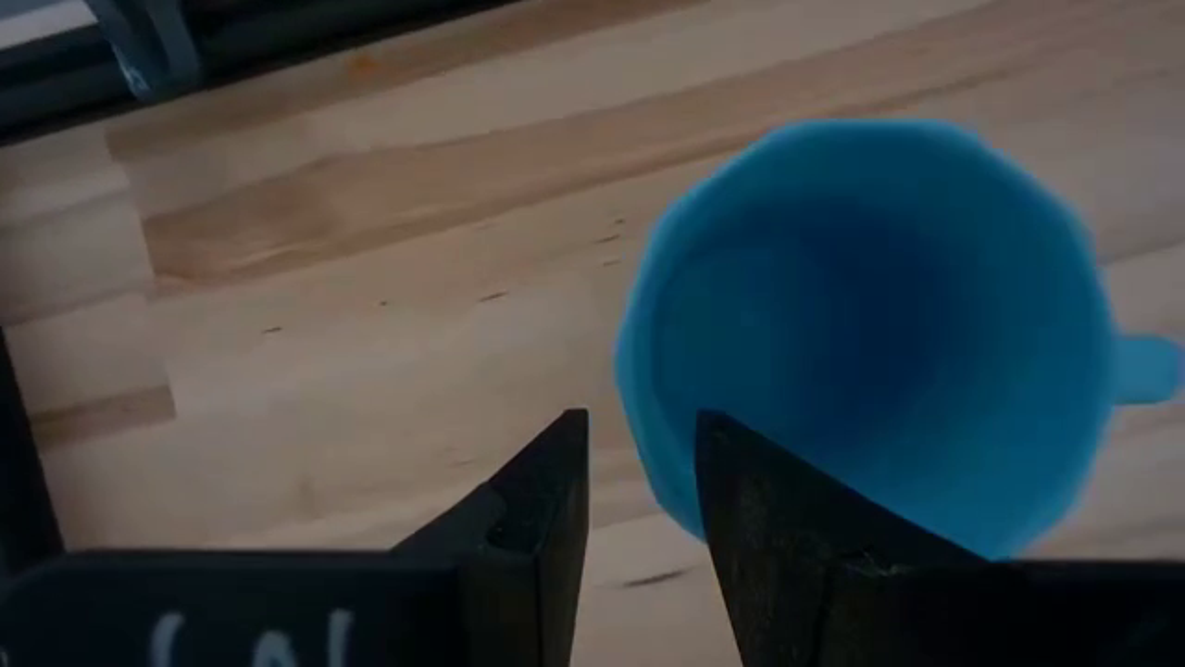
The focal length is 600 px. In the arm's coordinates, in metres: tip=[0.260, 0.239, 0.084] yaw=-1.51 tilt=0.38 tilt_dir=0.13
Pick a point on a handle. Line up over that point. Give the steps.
Handle: at (1147, 364)
Spot straight below the gripper: (635, 403)
Offset right in the image ≈ 0.102 m
Offset up in the image ≈ 0.014 m
Image right, in the arm's axes = (cos(yaw), sin(yaw)) = (cos(-1.51), sin(-1.51)) = (0.061, -0.998)
Image up, in the arm's axes = (-sin(yaw), cos(yaw)) = (0.998, 0.061)
Move = offset right × image right + offset up × image up = 0.102 × (0.061, -0.998) + 0.014 × (0.998, 0.061) = (0.020, -0.101) m
Goal = tip + move = (0.260, 0.239) + (0.020, -0.101) = (0.280, 0.138) m
Distance to move = √(0.020² + (-0.101)²) = 0.103 m
Lined up already (within 0.02 m)? 0.103 ≥ 0.02, so no
